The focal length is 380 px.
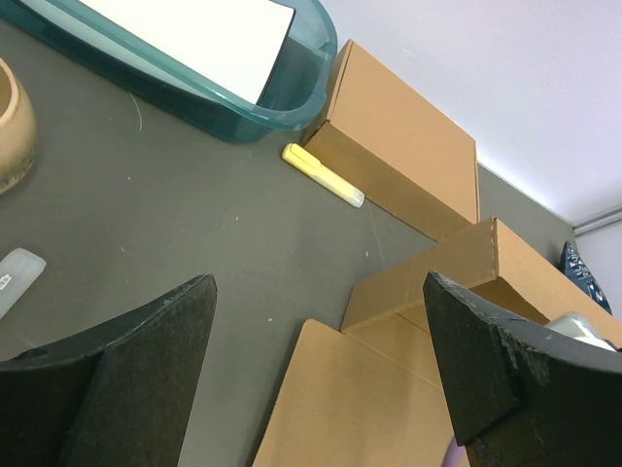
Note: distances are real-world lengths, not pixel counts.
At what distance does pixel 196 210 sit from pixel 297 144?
167 millimetres

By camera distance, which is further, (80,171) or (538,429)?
(80,171)

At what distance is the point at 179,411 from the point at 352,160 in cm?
38.6

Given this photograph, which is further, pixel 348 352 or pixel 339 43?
pixel 339 43

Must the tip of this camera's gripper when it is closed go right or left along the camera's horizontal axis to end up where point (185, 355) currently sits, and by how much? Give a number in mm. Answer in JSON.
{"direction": "left", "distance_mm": 41}

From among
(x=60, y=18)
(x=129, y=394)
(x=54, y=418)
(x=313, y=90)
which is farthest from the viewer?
(x=313, y=90)

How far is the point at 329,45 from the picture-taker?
0.458 metres

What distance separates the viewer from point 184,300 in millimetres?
117

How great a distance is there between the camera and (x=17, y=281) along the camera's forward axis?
25.7 cm

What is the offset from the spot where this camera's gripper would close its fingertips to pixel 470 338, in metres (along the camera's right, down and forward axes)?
(0.041, 0.009, -0.046)

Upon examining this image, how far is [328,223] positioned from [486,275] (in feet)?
0.698

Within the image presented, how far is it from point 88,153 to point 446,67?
1.756 ft

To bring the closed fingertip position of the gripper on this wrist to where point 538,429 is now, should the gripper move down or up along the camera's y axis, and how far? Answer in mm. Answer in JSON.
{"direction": "down", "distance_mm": 18}

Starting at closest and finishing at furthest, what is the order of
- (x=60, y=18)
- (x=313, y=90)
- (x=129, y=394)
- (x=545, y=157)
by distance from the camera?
1. (x=129, y=394)
2. (x=60, y=18)
3. (x=313, y=90)
4. (x=545, y=157)

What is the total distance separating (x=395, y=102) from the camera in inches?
20.60

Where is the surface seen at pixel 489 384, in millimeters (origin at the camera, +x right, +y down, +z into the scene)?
(42, 37, 92)

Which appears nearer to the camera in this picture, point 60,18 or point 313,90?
point 60,18

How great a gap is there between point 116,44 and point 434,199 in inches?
15.08

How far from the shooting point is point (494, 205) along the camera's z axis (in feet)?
2.299

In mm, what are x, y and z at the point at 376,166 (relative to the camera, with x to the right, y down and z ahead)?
(74, -82, 463)

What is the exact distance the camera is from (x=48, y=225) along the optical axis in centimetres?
28.9

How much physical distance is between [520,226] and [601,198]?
0.263 m

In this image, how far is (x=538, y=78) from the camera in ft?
1.986

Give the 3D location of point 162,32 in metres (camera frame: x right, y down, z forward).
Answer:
(-0.155, -0.203, 0.379)

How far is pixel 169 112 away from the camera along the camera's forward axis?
388 mm

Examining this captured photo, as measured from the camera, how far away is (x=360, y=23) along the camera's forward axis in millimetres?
566

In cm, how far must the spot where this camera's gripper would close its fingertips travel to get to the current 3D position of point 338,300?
27.1
